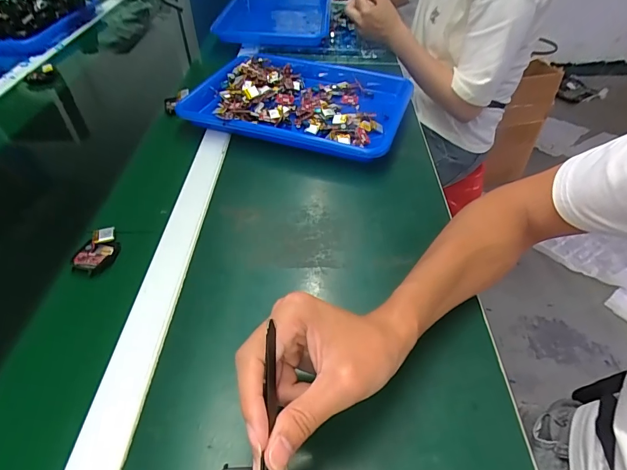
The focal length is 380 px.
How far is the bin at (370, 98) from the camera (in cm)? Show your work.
Edges: (186, 95), (394, 141)
Physical span ≈ 36.0 cm
Span in the image = √((394 − 186)² + (141 − 95)²) = 213 px
Depth = focal length × physical span / span in the image = 380 × 36.0 / 213 = 64.2 cm
